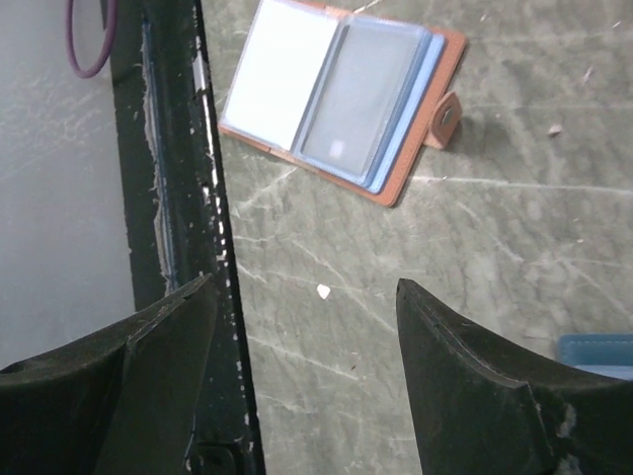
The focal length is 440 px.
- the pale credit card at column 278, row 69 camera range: 0.294 m
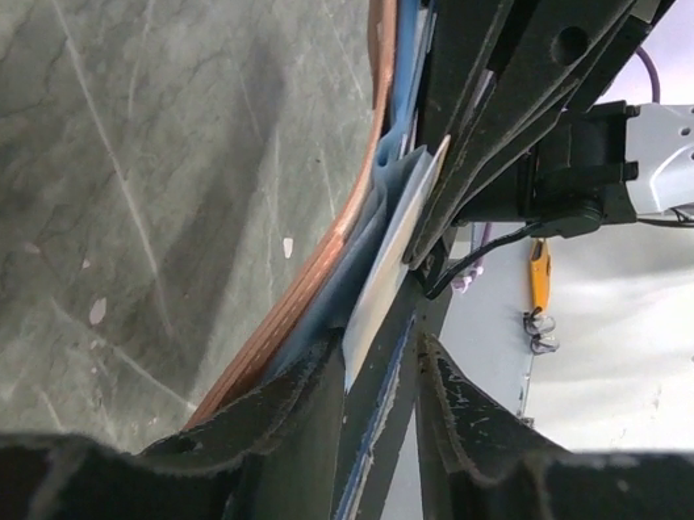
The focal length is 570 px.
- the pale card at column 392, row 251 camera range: 0.141 m
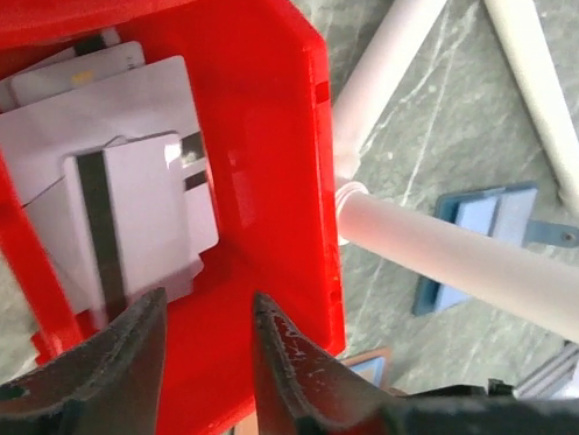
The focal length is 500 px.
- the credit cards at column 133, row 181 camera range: 0.216 m
